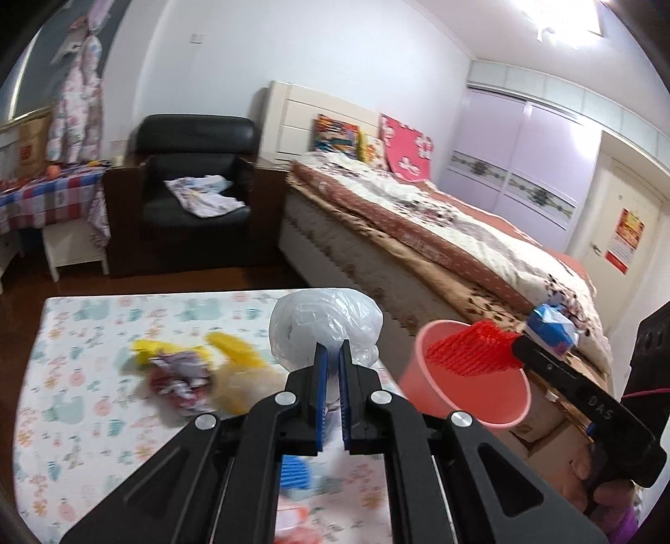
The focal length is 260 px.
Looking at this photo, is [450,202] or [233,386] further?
[450,202]

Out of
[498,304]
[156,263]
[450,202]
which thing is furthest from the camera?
[450,202]

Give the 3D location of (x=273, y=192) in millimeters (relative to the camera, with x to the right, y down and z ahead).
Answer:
(-294, -453, 1191)

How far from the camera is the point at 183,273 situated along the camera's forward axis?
1162 millimetres

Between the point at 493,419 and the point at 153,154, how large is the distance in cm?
183.0

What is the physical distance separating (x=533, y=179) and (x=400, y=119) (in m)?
1.53

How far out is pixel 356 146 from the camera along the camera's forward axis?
1.82 m

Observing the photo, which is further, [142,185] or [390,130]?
[390,130]

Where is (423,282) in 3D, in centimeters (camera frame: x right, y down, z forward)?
(24.9, -0.6, 68.4)

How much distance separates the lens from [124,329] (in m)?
0.26

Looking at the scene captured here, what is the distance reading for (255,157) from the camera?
1.46 meters

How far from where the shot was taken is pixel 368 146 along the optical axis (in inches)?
73.30

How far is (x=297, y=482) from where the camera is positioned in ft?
0.55

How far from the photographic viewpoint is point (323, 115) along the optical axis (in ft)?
5.28

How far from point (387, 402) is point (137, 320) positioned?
0.35 m

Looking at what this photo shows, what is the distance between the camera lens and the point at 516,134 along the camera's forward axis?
6.358 ft

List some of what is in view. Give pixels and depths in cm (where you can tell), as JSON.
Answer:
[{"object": "crumpled wrapper", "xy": [173, 374], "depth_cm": 20.4}, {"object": "bed", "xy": [440, 234], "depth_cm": 73.3}, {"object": "red net", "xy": [470, 345]}, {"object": "crumpled white plastic bag", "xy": [324, 329], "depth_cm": 11.9}, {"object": "black armchair", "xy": [194, 179], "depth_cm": 114.0}]

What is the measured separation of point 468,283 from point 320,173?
2.880 ft
